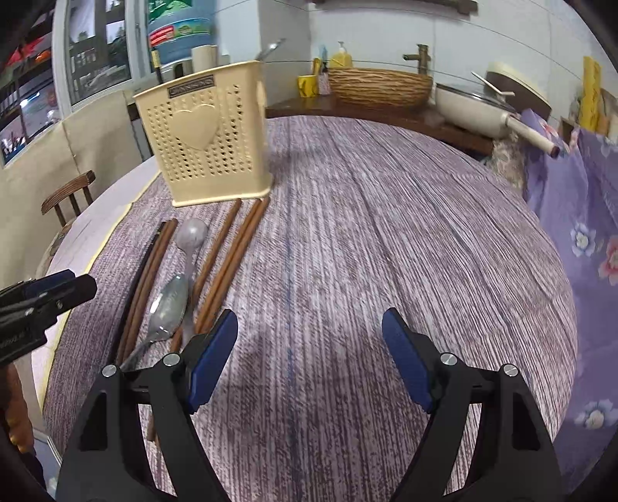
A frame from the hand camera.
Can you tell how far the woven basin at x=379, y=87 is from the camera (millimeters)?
560

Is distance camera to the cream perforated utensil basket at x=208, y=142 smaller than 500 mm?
yes

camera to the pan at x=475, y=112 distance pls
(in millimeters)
444

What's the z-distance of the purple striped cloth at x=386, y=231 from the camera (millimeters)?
214

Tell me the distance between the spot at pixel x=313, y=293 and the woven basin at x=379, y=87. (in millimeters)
671

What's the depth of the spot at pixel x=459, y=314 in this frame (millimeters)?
145

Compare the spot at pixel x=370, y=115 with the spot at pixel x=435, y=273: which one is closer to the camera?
spot at pixel x=435, y=273

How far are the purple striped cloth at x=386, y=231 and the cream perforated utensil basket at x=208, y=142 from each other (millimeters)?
201

